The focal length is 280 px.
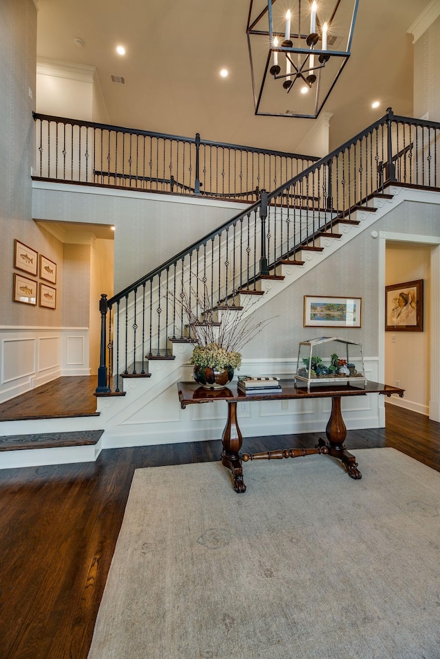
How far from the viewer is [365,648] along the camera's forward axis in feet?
3.61

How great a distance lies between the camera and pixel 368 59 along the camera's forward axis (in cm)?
489

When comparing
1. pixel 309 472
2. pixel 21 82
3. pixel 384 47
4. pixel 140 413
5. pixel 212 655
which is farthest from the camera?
pixel 384 47

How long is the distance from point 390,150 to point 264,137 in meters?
4.09

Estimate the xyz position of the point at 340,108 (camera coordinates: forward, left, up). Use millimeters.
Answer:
(5989, -2606, 4772)

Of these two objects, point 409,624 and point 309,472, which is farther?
point 309,472

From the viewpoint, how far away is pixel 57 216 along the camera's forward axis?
3.97 m

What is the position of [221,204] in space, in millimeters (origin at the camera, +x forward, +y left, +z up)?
(4617, -29, 2076)

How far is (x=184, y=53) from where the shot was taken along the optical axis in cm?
475

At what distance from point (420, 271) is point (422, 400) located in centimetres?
197

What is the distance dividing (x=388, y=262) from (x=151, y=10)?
5.40m

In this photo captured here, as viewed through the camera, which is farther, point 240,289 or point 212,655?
point 240,289

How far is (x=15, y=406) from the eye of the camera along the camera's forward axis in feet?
10.1

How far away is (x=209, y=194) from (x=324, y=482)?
180 inches

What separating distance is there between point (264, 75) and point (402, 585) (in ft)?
12.5

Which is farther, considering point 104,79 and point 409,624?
point 104,79

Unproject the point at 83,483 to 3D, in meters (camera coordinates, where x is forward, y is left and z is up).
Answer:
(2.31, 1.13, -1.27)

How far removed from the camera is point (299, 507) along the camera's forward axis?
200cm

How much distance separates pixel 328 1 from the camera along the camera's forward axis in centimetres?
414

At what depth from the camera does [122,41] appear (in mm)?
4536

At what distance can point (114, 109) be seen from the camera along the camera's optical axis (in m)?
6.07

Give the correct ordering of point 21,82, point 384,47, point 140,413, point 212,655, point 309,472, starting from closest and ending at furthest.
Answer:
point 212,655, point 309,472, point 140,413, point 21,82, point 384,47

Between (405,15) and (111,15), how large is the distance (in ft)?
14.8
